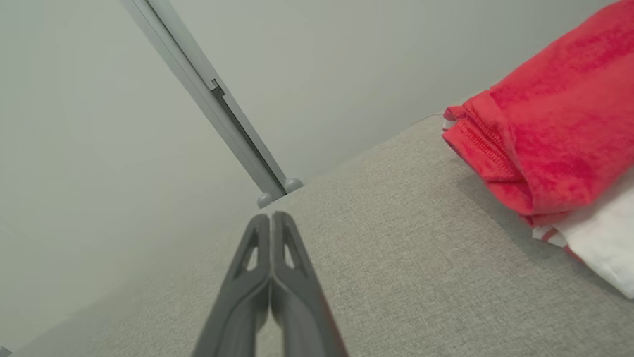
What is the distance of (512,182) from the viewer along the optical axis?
22.0 centimetres

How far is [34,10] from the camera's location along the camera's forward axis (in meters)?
0.559

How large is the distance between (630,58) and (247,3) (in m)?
0.547

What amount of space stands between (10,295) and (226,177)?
69.2cm

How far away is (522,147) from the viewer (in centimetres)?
20.9

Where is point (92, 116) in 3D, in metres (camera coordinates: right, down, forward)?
(-0.452, -0.126, 0.647)

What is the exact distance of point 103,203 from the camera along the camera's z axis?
0.726 metres

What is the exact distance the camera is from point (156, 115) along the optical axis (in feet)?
2.184

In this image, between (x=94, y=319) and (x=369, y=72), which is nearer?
(x=94, y=319)

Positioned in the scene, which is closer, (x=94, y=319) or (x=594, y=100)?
(x=594, y=100)

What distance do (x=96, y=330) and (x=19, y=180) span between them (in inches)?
20.48

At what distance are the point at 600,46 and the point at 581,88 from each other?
3.9 cm

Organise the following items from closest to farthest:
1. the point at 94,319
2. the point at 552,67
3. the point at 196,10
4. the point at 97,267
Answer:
the point at 552,67
the point at 94,319
the point at 196,10
the point at 97,267

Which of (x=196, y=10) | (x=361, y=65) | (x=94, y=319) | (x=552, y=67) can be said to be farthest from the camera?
(x=361, y=65)

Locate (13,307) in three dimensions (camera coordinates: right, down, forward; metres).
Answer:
(-0.825, 0.351, 0.812)

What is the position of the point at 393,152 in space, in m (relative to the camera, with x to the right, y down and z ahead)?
(0.079, -0.028, 0.389)

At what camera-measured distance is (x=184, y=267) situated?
1.328 feet

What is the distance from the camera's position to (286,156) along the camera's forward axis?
2.426 feet

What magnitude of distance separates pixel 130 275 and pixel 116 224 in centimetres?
15.3

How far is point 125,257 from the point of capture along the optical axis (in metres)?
0.791

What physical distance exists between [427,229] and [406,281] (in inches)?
1.83

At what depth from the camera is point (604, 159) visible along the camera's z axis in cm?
18.4

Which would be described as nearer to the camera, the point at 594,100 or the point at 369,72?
the point at 594,100
